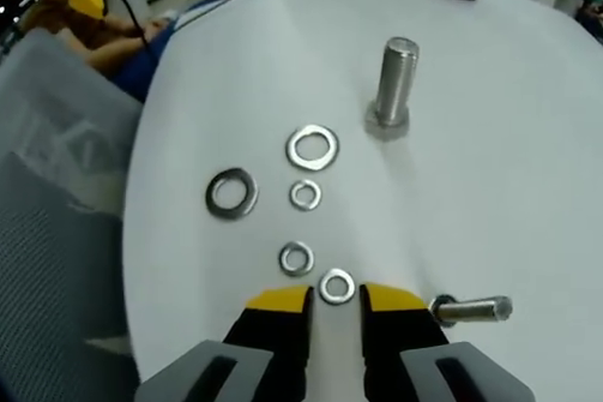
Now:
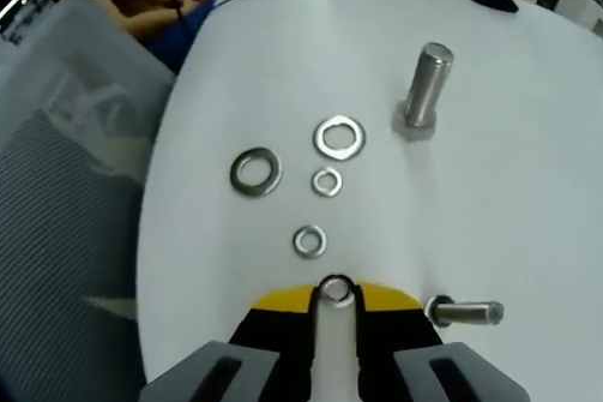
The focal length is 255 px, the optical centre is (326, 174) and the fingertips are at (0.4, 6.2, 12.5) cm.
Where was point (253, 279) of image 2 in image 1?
[240, 295]
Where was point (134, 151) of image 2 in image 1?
[111, 187]
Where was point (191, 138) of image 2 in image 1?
[163, 166]
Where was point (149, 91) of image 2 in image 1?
[119, 124]
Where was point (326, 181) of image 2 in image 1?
[305, 194]
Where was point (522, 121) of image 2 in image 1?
[496, 105]
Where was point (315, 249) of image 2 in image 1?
[303, 266]
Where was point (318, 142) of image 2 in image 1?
[291, 154]
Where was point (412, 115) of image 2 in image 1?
[385, 114]
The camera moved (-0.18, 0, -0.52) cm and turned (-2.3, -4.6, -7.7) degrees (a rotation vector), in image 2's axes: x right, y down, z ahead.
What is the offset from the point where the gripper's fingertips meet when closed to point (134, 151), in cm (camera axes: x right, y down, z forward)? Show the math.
Same point in image 1: (111, 187)
Lens distortion: too large to triangulate
Estimated depth: about 21.2 cm
Right of the camera: about -20.1 cm
Down from the camera: about -2.4 cm
From the fingertips = (right, down, depth) - fingertips = (-20.1, -2.4, 21.2) - (0.4, 6.2, 12.5) = (-20.5, -8.6, 8.7) cm
Between the fingers? no
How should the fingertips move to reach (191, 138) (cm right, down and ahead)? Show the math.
Same point in image 1: (163, 166)
Lens distortion: too large to triangulate
Estimated depth: about 18.2 cm
Right of the camera: about -10.8 cm
Down from the camera: about -2.9 cm
From the fingertips = (right, down, depth) - fingertips = (-10.8, -2.9, 18.2) - (0.4, 6.2, 12.5) = (-11.2, -9.1, 5.7) cm
Between the fingers? no
